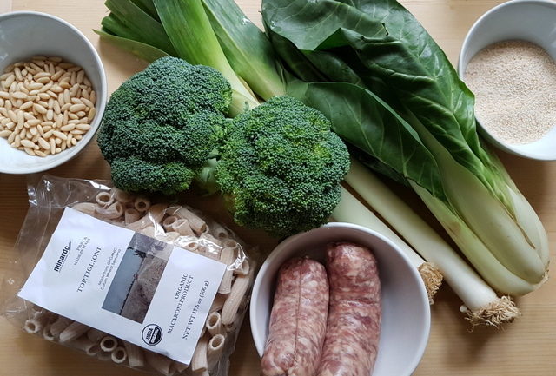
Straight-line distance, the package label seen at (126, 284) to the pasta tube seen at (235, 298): 81mm.
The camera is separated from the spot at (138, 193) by 605mm.
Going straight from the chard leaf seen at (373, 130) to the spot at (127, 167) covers 186mm.
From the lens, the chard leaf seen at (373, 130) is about 592mm away.
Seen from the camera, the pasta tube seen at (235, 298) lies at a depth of 585mm.
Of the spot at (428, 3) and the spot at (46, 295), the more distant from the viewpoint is the spot at (428, 3).
